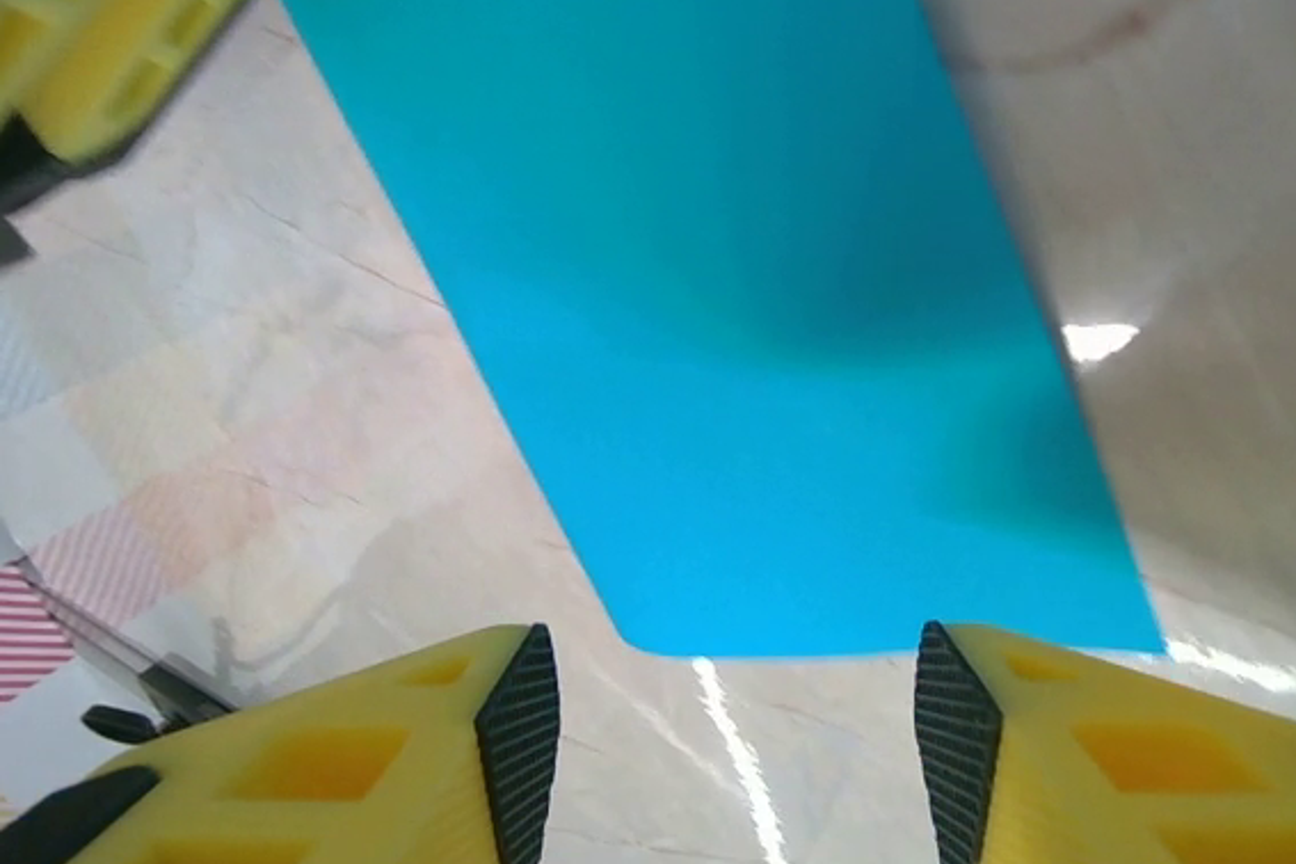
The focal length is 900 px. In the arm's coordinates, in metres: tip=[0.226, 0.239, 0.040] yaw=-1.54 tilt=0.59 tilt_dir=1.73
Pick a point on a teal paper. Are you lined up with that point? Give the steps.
Teal paper: pixel (611, 19)
Going straight down, the gripper lands at: (875, 489)
Error right in the image ≈ -0.037 m
Error up in the image ≈ 0.055 m
Image right, in the arm's axes = (cos(yaw), sin(yaw)) = (cos(-1.54), sin(-1.54)) = (0.031, -1.000)
Image up, in the arm's axes = (-sin(yaw), cos(yaw)) = (1.000, 0.031)
Move = error right * image right + error up * image up = -0.037 * (0.031, -1.000) + 0.055 * (1.000, 0.031) = (0.054, 0.039) m
Goal = tip + move = (0.226, 0.239) + (0.054, 0.039) = (0.280, 0.278) m
Length of the move = sqrt(0.054^2 + 0.039^2) = 0.067 m
Lined up (within 0.02 m)? 0.067 >= 0.02, so no
